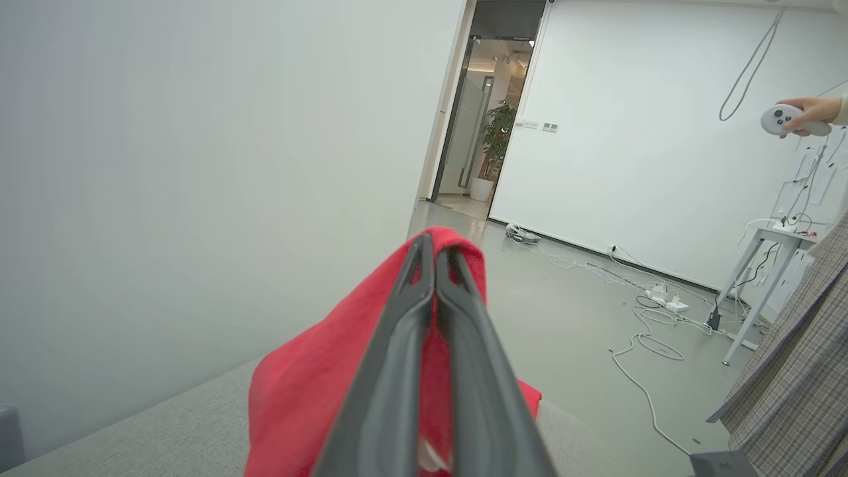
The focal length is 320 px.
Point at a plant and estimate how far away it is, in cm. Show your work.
Position in the image: (499, 128)
Edge pixels: (486, 179), (505, 100)
Span in the image = √((505 - 486)² + (179 - 100)²) = 81 px
Real span ≈ 113.7 cm
Depth = focal length × real span / span in the image = 320 × 113.7 / 81 = 449.2 cm
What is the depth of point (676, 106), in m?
3.143
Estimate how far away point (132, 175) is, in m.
0.468
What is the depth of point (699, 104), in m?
3.053
